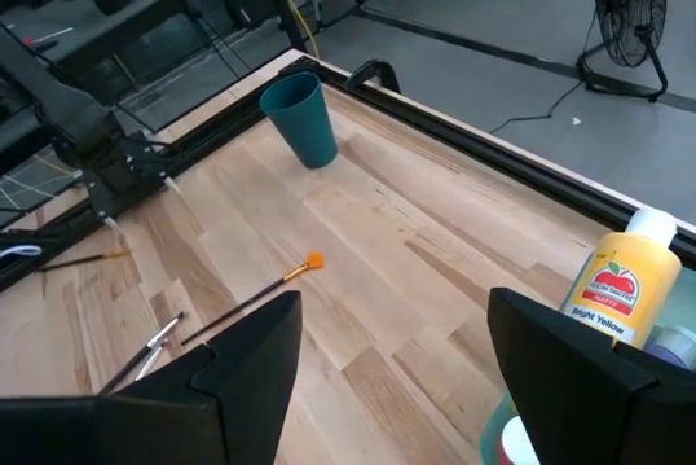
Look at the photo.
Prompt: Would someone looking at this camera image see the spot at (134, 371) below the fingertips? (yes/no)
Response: Yes.

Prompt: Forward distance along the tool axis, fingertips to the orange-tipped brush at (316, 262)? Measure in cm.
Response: 33.3 cm in the pointing direction.

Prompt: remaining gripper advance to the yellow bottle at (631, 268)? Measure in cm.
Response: Still 13.8 cm.

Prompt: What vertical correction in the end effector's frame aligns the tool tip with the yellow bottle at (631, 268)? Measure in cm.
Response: The TCP, moving up or down in the gripper's own frame to center on the yellow bottle at (631, 268), needs to go 5.7 cm down.

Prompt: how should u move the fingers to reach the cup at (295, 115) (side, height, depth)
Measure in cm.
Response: Travel 9.4 cm left, 0.8 cm up and 43.3 cm forward.

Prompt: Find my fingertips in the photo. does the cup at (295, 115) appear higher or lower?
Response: In the photo, the cup at (295, 115) appears higher than the fingertips.

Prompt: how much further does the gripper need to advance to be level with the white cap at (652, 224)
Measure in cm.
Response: Roughly 16.4 cm.

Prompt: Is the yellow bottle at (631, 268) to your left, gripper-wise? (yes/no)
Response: no

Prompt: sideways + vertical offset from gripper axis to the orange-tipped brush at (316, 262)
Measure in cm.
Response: In gripper coordinates, pointing the fingers straight at the orange-tipped brush at (316, 262) calls for a shift of 6.3 cm left and 14.2 cm down.

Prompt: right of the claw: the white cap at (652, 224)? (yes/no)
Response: yes

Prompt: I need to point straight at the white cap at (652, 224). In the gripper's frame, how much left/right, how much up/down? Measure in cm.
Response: Aligning the claw with the white cap at (652, 224) in the end effector's frame takes 18.1 cm right and 3.7 cm down.

